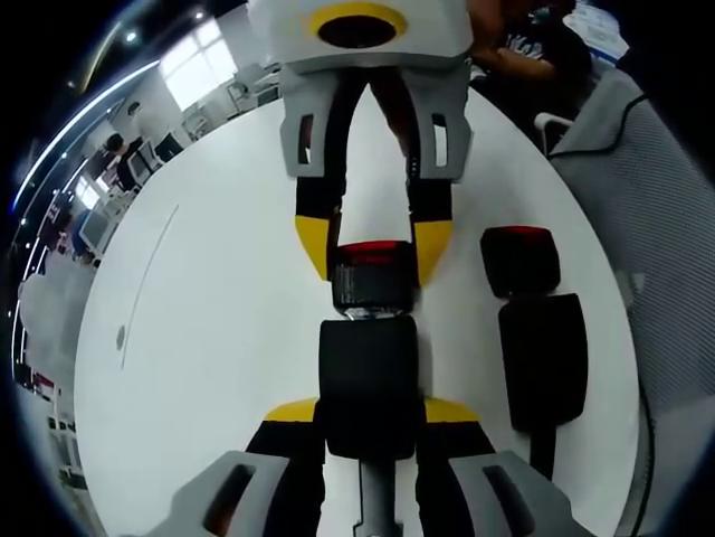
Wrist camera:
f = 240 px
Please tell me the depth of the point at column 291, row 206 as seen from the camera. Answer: 21.7 centimetres.
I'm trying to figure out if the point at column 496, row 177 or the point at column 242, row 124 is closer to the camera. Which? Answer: The point at column 496, row 177.
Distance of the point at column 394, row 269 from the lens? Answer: 13.6 centimetres.
